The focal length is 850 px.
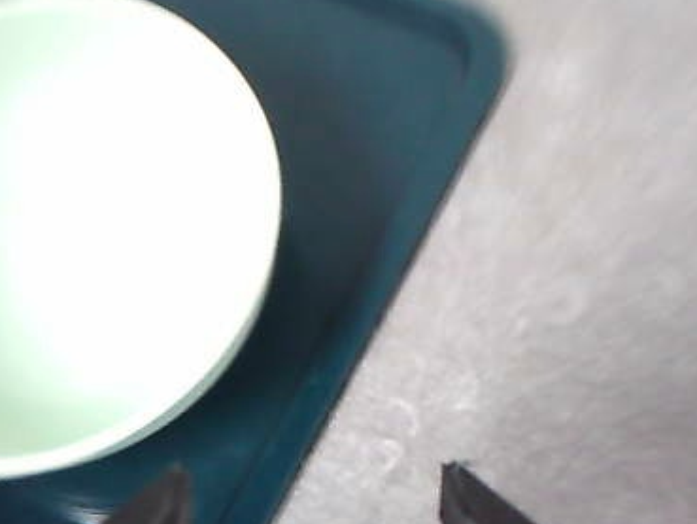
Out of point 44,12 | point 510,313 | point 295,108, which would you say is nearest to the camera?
point 44,12

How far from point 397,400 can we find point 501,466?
0.114 ft

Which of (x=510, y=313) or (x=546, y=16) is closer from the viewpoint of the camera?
(x=510, y=313)

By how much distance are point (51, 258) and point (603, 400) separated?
0.172 meters

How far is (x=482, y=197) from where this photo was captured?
0.275m

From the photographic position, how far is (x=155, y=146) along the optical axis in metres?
0.253

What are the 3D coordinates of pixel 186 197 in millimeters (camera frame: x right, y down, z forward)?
(-49, -19, 255)

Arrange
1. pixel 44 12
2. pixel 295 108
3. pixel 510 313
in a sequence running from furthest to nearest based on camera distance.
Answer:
1. pixel 295 108
2. pixel 510 313
3. pixel 44 12

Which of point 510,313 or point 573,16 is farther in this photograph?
point 573,16

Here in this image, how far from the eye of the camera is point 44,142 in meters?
0.255

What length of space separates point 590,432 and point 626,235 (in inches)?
2.47

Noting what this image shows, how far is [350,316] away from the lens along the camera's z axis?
0.842ft

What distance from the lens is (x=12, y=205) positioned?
0.259 meters

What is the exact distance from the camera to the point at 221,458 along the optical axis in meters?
0.246

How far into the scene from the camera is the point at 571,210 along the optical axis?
0.272 m

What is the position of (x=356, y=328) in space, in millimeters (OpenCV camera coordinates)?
(2, 20, 255)

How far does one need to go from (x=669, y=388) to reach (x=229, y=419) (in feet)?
0.419

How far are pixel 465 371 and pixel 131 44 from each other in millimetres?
133

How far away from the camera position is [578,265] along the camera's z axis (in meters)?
0.265

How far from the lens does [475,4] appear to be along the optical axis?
0.291 meters

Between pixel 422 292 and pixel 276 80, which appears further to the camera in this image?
pixel 276 80

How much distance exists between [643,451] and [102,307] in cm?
16.5

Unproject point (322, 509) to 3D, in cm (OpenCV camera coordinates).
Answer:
(-0.8, 7.1, 24.2)
